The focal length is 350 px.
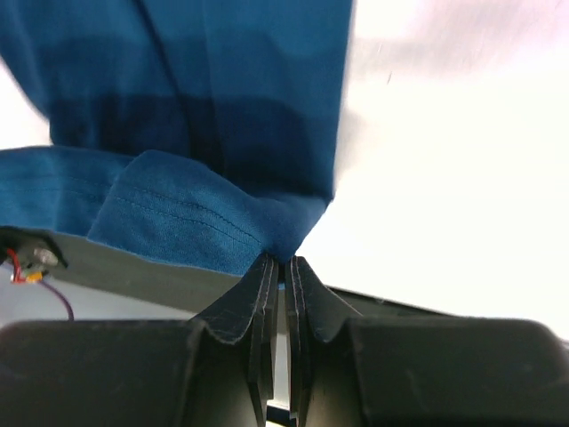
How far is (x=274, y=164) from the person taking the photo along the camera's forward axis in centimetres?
23.0

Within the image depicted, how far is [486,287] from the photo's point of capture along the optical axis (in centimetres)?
29.8

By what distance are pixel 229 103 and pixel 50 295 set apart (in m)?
0.540

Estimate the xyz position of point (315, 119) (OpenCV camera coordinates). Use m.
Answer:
(0.019, -0.054, 0.204)

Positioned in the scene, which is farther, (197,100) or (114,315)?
(114,315)

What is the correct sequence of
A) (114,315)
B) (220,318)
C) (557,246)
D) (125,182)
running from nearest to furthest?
(220,318)
(125,182)
(557,246)
(114,315)

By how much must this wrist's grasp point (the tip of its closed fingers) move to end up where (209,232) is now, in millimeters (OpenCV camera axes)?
(-29, -10, 2)

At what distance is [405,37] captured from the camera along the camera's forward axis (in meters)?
0.167

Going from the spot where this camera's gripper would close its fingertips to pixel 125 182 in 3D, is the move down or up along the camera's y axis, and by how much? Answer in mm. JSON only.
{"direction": "up", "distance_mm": 31}

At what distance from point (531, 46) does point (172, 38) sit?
0.176 metres

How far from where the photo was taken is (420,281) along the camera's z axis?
0.314 metres

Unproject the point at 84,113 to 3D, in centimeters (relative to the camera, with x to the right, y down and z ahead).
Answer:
(-13.5, -6.7, 23.6)

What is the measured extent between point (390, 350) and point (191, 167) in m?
0.145

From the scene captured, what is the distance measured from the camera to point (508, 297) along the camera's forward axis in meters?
0.302

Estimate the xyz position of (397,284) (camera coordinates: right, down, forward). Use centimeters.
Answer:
(10.7, 6.7, 32.4)

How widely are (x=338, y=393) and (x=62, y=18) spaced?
0.239 m

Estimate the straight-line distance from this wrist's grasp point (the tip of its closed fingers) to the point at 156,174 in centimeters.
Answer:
6.4

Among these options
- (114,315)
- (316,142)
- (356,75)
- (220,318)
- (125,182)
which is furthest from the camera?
(114,315)

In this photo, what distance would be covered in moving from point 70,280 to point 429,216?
1.623 feet

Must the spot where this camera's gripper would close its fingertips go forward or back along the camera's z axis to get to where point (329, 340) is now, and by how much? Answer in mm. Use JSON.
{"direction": "back", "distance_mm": 111}

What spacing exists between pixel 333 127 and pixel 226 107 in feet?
0.215

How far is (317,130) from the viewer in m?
0.208

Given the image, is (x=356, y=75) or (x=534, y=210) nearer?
(x=356, y=75)

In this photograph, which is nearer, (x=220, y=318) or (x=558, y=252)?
(x=220, y=318)

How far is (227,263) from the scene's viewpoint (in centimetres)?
15.5

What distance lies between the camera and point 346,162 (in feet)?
0.760

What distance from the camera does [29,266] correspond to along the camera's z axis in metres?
0.465
